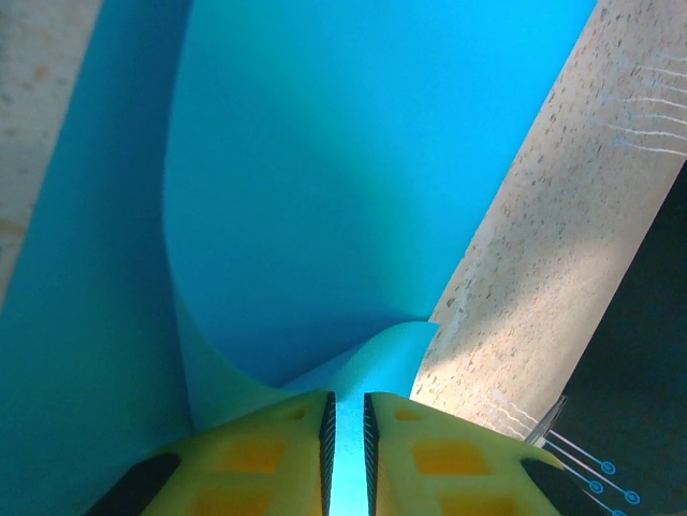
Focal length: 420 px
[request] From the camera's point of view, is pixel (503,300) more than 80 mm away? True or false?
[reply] True.
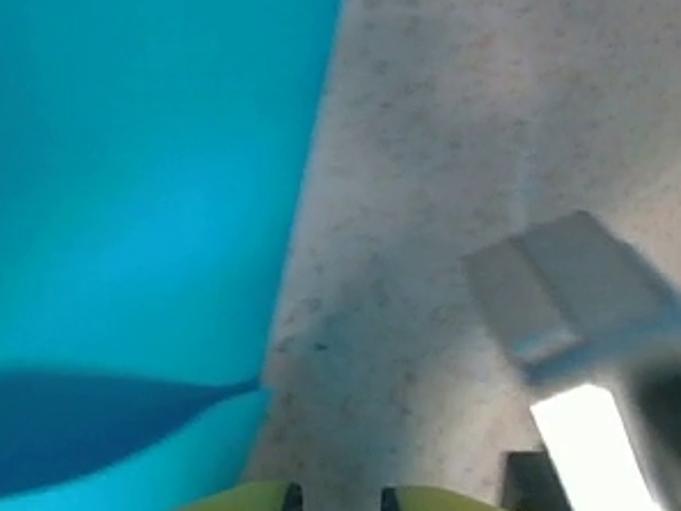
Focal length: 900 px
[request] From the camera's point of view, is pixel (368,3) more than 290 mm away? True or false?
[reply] False.
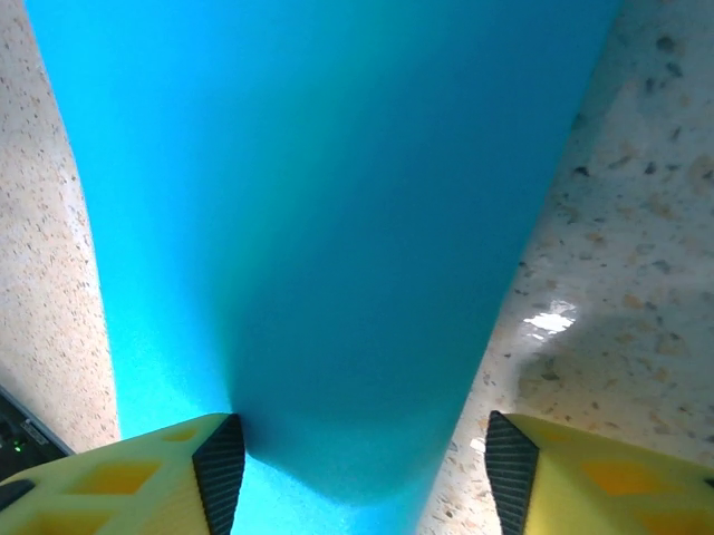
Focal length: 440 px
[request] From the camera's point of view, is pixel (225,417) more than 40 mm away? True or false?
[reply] True.
